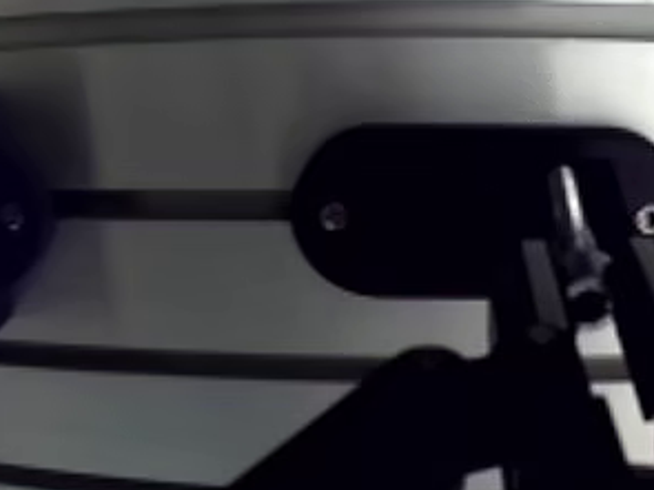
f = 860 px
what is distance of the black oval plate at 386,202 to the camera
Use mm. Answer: 214
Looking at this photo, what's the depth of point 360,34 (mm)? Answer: 214
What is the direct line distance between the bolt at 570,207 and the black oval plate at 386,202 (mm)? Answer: 48
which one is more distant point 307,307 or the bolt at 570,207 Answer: point 307,307
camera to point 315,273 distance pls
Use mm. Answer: 237
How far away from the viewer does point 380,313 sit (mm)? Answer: 239
